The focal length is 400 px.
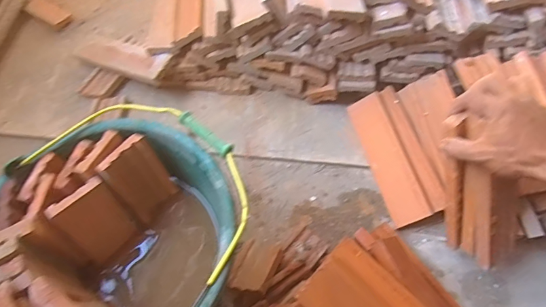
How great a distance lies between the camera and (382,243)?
0.481 meters

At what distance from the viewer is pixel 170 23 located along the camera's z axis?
755 mm

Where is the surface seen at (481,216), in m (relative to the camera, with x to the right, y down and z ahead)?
(0.276, 0.083, 0.529)

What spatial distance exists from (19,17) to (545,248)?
1.099 m

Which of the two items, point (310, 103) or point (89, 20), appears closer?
point (310, 103)

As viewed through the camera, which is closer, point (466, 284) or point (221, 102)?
point (466, 284)

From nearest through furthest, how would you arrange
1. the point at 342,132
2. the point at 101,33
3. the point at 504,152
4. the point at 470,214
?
the point at 504,152, the point at 470,214, the point at 342,132, the point at 101,33

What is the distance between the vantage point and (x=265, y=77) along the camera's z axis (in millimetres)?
747

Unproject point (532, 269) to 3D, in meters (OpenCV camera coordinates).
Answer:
(0.407, 0.183, 0.626)

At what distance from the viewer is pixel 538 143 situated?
0.416 meters

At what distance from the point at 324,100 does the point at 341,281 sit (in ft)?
1.311

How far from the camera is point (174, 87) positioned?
0.780 metres

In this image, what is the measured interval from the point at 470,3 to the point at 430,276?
438 millimetres

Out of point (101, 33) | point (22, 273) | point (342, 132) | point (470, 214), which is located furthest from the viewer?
point (101, 33)

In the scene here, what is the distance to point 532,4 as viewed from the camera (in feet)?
2.014

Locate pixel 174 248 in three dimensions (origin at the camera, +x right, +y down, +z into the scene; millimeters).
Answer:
(-131, 125, 528)

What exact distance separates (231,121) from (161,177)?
26.0 centimetres

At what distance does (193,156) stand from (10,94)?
53.6cm

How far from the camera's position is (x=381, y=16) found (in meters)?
0.630

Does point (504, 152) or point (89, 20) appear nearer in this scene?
point (504, 152)

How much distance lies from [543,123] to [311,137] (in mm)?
381

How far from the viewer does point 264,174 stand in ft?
2.331

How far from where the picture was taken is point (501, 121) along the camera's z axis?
1.410ft
